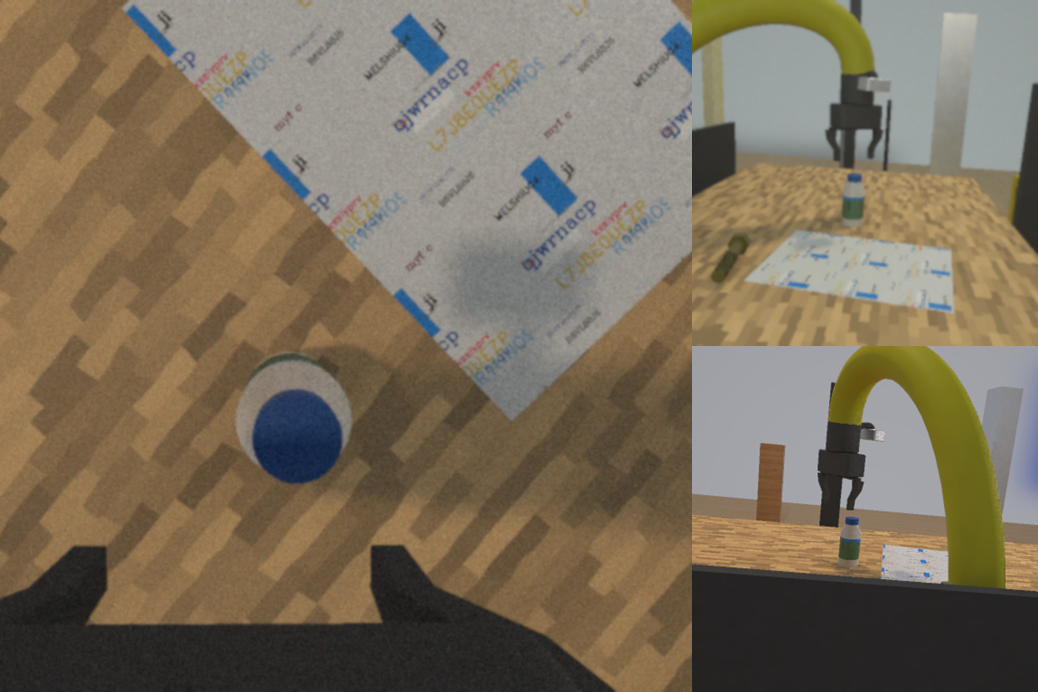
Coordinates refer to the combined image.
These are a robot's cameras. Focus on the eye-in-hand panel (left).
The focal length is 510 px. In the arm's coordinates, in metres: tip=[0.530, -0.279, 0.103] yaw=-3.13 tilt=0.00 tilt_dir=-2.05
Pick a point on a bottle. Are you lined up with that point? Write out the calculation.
Bottle: at (293, 418)
Going straight down, the gripper lands at: (255, 451)
Offset right in the picture: about 0.016 m
Offset up in the picture: about 0.038 m
Picture right, in the arm's axes = (cos(yaw), sin(yaw)) = (cos(-3.13), sin(-3.13)) = (-1.000, -0.012)
Picture up, in the arm's axes = (-sin(yaw), cos(yaw)) = (0.012, -1.000)
Move = offset right * picture right + offset up * picture up = 0.016 * (-1.000, -0.012) + 0.038 * (0.012, -1.000) = (-0.016, -0.038) m
New position = tip + move = (0.530, -0.279) + (-0.016, -0.038) = (0.514, -0.317) m
Distance to move = sqrt((-0.016)^2 + (-0.038)^2) = 0.041 m
Lined up (within 0.02 m)? 0.041 >= 0.02, so no
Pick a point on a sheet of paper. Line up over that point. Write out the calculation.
Sheet of paper: at (489, 154)
Going straight down, the gripper lands at: (255, 451)
Offset right in the picture: about 0.123 m
Offset up in the picture: about 0.159 m
Picture right, in the arm's axes = (cos(yaw), sin(yaw)) = (cos(-3.13), sin(-3.13)) = (-1.000, -0.012)
Picture up, in the arm's axes = (-sin(yaw), cos(yaw)) = (0.012, -1.000)
Move = offset right * picture right + offset up * picture up = 0.123 * (-1.000, -0.012) + 0.159 * (0.012, -1.000) = (-0.121, -0.160) m
New position = tip + move = (0.530, -0.279) + (-0.121, -0.160) = (0.409, -0.439) m
Distance to move = sqrt((-0.121)^2 + (-0.160)^2) = 0.201 m
Lined up to begin with (within 0.02 m)? 0.201 >= 0.02, so no
